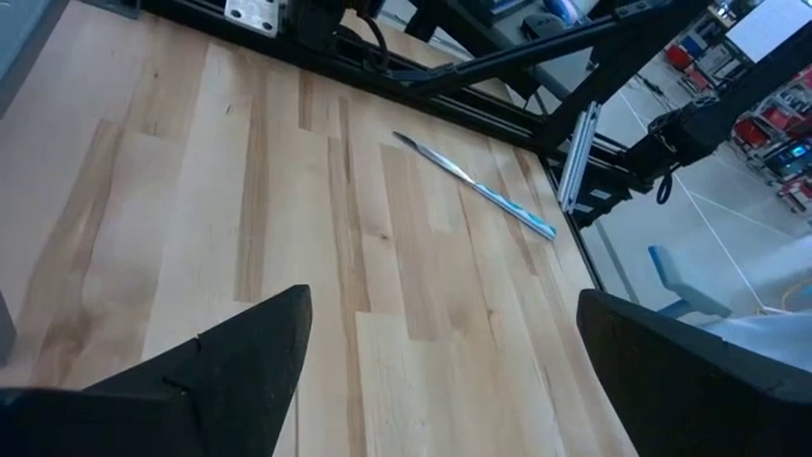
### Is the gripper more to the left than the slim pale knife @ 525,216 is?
Yes.

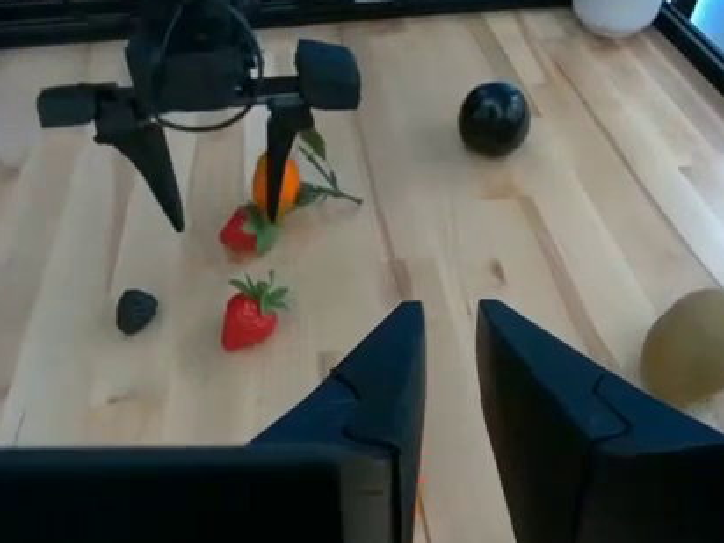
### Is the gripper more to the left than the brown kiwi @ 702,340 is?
Yes.

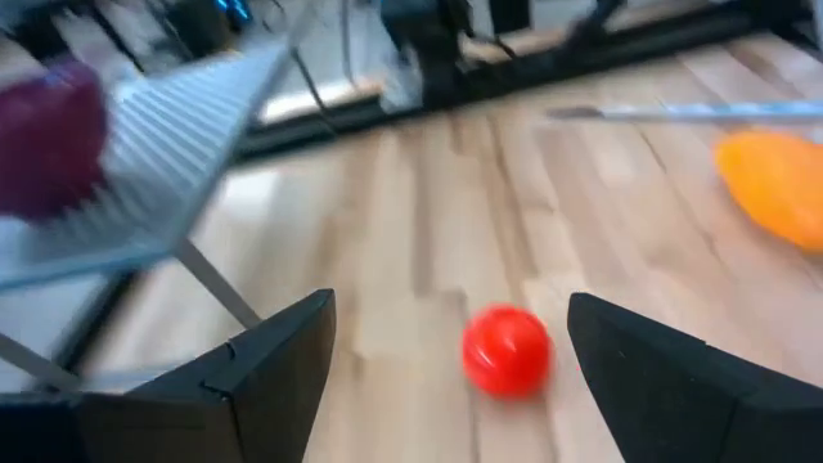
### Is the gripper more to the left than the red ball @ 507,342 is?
Yes.

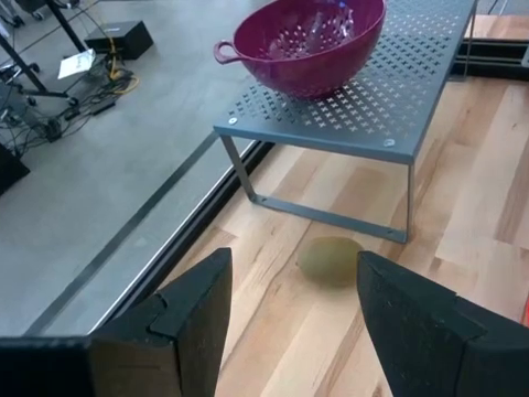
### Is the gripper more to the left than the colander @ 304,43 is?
Yes.

